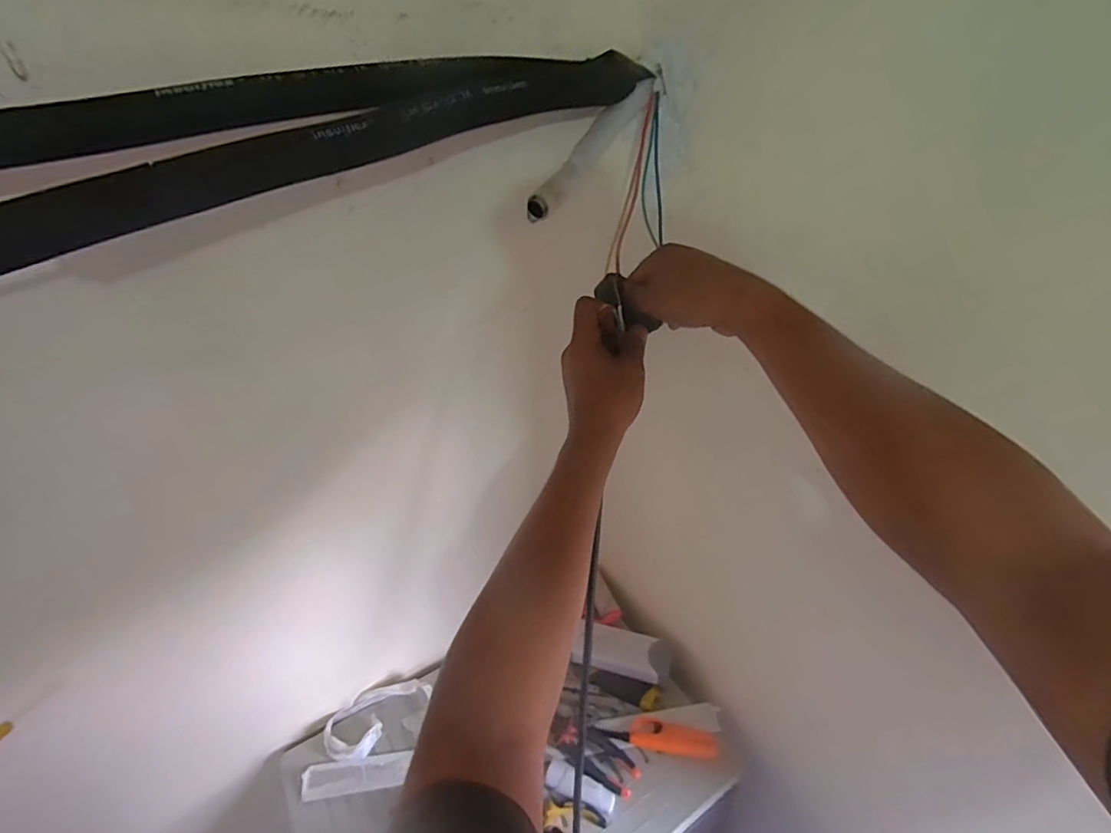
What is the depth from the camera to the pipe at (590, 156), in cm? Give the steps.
Edges: (653, 76), (527, 217)
True size parallel to the image plane: about 21.3 cm
Apparent size = sqrt((653 - 527)^2 + (217 - 76)^2) = 189 px
Focal length: about 500 px
Distance = focal length * true size / apparent size = 500 * 21.3 / 189 = 56.3 cm
